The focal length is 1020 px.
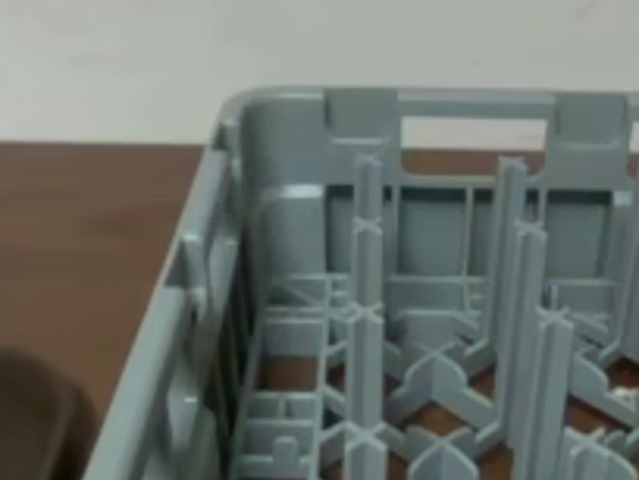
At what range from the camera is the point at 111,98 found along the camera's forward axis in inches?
24.24

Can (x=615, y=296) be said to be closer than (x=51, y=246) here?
Yes

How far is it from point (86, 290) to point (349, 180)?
0.135 metres

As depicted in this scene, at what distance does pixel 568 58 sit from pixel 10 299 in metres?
0.336

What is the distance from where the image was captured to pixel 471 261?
0.443 m

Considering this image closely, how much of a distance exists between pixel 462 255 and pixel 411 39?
191 millimetres

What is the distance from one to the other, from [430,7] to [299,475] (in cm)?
32.6

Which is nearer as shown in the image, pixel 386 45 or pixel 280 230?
pixel 280 230

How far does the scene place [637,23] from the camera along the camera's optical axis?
0.578 meters

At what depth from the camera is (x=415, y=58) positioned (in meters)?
0.595

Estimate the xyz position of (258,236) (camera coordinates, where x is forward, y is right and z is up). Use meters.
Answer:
(0.429, -0.025, 0.001)

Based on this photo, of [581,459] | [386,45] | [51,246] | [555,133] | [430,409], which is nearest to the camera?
[581,459]

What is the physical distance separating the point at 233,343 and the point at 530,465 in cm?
11.1

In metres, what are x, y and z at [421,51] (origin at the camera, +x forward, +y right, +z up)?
(0.592, 0.060, 0.108)

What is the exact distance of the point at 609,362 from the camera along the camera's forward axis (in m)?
0.410

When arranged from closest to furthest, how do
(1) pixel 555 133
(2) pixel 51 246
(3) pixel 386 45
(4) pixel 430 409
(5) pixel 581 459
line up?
1. (5) pixel 581 459
2. (4) pixel 430 409
3. (1) pixel 555 133
4. (2) pixel 51 246
5. (3) pixel 386 45

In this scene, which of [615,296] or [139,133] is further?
[139,133]

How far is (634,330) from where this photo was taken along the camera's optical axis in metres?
0.414

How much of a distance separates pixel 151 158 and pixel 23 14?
10.8 cm

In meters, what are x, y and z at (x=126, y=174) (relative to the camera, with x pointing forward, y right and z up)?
(0.589, -0.109, 0.037)

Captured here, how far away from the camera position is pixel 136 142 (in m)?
0.628

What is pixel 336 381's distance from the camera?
39.8cm

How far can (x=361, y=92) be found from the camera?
423 millimetres
